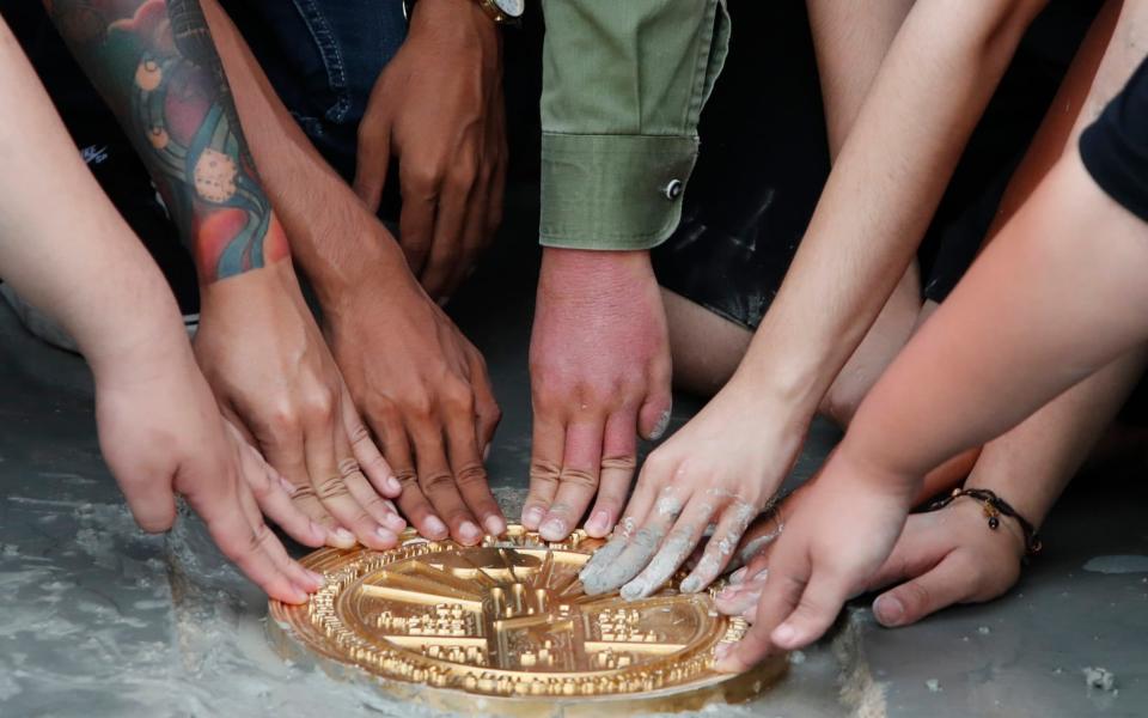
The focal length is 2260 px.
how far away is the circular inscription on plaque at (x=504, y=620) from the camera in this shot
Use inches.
49.3
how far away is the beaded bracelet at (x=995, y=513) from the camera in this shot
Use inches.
51.7
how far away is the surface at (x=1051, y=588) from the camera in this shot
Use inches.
51.9
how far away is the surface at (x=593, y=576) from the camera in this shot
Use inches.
50.7
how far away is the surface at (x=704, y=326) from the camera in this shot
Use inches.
62.7
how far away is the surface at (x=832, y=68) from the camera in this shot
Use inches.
59.7
